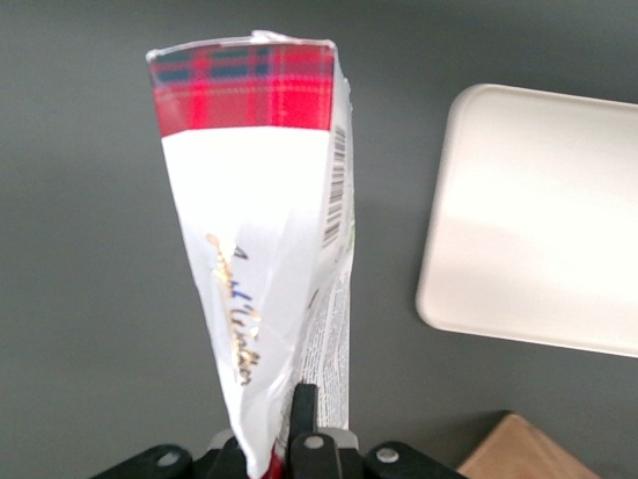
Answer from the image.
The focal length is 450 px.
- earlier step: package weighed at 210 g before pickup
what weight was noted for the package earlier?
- it was noted as 210 g.
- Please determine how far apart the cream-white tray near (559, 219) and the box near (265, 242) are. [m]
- 0.47 meters.
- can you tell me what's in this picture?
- a black gripper has a white package with a red plaid top over a grey surface, with a pale rounded tray to the right and the corner of something brown at the bottom.
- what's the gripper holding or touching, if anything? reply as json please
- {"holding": "white package with a red plaid band"}
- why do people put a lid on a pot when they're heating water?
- the lid keeps heat in, so the water boils faster.
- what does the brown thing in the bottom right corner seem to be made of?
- probably wood
